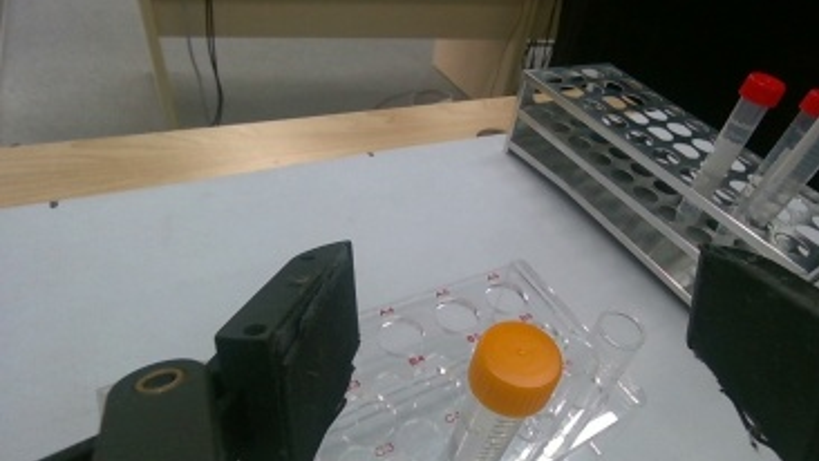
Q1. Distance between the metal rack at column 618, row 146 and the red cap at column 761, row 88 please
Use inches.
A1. 3.5 inches

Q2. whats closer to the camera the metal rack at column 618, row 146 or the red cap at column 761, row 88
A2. the red cap

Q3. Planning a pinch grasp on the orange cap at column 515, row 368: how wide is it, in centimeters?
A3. 2.0 centimeters

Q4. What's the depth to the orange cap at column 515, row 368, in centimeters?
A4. 10.9 centimeters

